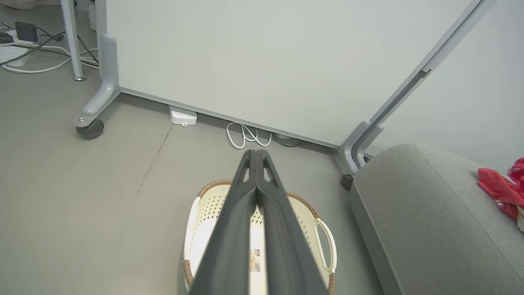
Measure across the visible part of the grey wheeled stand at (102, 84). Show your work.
True size ≈ 28.0 cm
Edge pixels: (85, 137), (116, 46)
Size in the image = √((116 − 85)² + (137 − 46)²) = 96 px
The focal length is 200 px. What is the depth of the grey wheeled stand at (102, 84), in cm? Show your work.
Depth = focal length × true size / size in the image = 200 × 28.0 / 96 = 58.3 cm
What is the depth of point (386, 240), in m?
0.518
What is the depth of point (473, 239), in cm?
36.7
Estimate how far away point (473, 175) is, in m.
0.487
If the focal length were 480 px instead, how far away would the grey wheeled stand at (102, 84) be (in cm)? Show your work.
Depth = focal length × true size / size in the image = 480 × 28.0 / 96 = 140.0 cm
